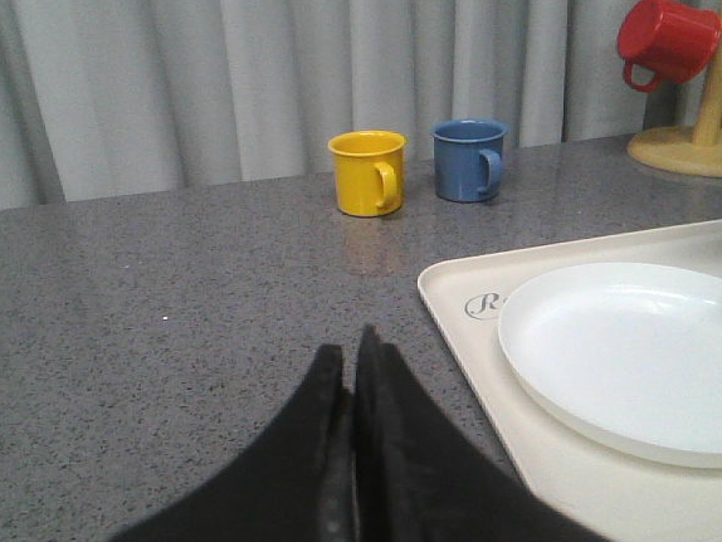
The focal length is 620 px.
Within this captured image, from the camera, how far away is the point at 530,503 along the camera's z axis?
0.068 m

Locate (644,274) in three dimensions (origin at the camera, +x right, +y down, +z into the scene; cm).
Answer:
(20.5, 0.3, 45.0)

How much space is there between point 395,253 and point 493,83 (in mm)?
314

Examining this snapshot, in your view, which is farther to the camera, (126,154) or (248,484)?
(126,154)

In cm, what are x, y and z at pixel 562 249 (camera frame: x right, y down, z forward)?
(16.6, -1.8, 51.0)

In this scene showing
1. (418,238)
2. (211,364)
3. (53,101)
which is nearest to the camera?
(211,364)

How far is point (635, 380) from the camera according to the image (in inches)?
14.64

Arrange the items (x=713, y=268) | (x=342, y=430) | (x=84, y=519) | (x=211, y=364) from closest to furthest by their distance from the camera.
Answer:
(x=342, y=430), (x=84, y=519), (x=211, y=364), (x=713, y=268)

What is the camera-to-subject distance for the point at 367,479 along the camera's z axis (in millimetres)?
95

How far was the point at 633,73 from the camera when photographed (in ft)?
2.428

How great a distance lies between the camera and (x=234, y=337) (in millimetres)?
443

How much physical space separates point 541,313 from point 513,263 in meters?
0.080

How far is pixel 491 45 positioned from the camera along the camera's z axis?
0.712 m

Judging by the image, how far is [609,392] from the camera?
1.193 feet

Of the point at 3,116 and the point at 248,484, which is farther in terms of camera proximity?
the point at 3,116

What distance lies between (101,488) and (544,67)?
0.647 m

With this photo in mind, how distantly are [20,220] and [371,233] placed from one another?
0.385 metres

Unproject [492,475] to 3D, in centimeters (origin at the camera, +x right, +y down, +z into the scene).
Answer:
(1.6, 2.4, 7.5)

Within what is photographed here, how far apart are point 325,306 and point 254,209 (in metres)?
0.224

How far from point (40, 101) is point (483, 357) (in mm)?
543

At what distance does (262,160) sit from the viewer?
727 millimetres

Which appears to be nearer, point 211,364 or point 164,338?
point 211,364

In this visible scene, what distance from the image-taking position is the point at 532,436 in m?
0.339
